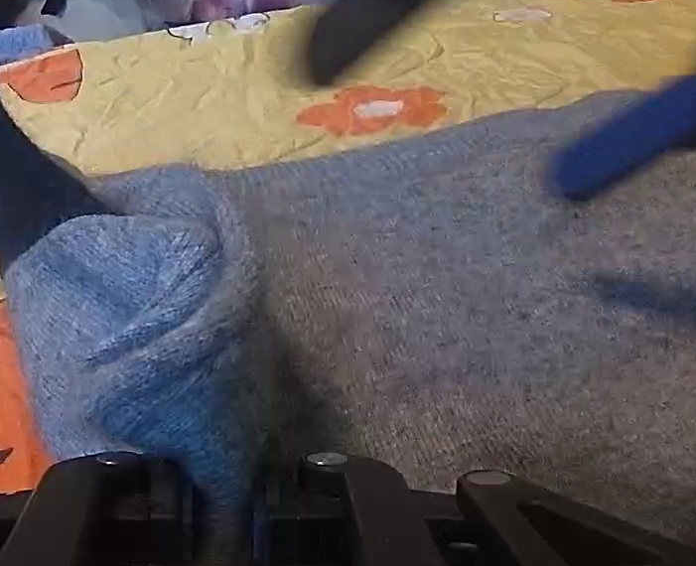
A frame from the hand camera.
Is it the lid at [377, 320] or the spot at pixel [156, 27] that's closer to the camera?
not in this picture

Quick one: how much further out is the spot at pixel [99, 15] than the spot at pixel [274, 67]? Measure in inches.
45.9 inches

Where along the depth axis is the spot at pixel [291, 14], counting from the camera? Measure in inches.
28.0 inches

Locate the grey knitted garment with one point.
[579, 319]

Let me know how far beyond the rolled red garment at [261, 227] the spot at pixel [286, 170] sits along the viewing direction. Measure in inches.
rolled red garment not found

